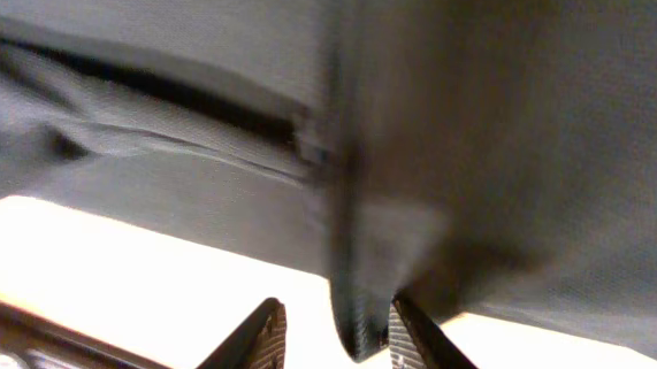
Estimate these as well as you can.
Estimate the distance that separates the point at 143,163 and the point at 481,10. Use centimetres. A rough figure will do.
about 11 cm
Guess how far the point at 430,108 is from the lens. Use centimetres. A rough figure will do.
about 9 cm
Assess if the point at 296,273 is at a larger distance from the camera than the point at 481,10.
yes
